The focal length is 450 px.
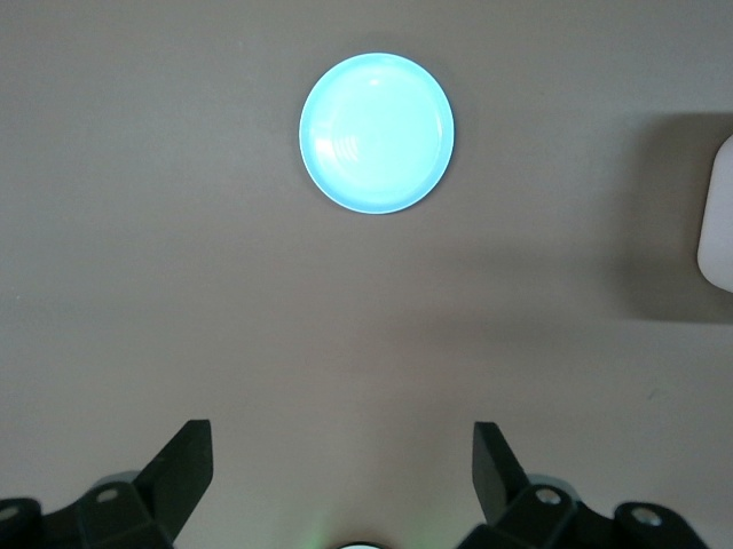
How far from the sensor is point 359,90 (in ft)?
1.745

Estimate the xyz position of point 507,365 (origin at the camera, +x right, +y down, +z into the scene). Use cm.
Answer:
(18.5, 11.6, 59.6)

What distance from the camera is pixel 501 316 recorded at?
0.583 metres

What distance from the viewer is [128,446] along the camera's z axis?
0.651m

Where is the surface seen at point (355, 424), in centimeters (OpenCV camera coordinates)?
(-2.1, 20.5, 62.5)

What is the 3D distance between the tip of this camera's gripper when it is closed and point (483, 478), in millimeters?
53

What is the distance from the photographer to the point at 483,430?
0.467 ft

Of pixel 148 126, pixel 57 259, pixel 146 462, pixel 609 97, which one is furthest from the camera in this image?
pixel 146 462

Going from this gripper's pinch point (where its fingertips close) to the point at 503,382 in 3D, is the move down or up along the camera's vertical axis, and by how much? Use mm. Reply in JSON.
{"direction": "down", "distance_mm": 78}

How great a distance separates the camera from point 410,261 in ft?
1.888

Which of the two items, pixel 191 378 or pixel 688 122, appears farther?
pixel 191 378

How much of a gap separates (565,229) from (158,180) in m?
0.524

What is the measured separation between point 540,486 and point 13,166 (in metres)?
0.723

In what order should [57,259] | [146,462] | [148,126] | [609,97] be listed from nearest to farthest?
[609,97]
[148,126]
[57,259]
[146,462]

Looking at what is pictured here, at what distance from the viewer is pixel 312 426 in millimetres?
629

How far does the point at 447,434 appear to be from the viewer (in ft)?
2.035

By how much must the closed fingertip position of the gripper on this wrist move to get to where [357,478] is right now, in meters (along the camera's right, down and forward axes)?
(-0.007, 0.227, 0.477)

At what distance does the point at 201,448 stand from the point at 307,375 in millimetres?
480

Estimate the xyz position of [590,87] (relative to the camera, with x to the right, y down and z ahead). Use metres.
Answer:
(0.262, -0.228, 0.523)

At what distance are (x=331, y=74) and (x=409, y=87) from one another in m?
0.093

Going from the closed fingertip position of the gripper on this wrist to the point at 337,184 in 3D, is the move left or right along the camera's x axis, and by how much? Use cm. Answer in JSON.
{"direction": "left", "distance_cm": 3.1}

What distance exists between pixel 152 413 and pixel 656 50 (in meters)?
0.805

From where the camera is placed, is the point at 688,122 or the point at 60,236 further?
the point at 60,236

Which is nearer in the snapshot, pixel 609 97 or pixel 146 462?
pixel 609 97

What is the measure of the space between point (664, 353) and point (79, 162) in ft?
2.651

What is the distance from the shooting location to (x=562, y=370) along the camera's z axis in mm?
593

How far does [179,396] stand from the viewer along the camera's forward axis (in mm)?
631
